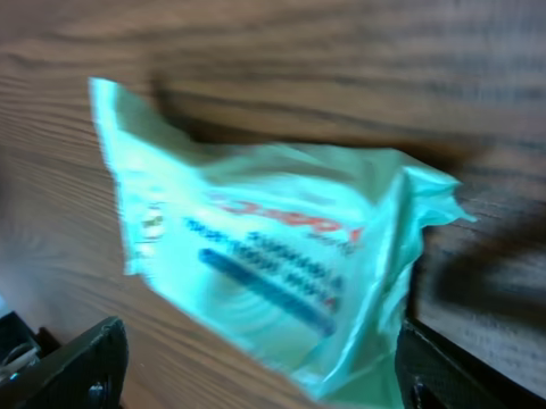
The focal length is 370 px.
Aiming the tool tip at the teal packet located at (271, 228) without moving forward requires 0.003m right and 0.022m up.
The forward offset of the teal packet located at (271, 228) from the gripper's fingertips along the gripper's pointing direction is 0.019m.
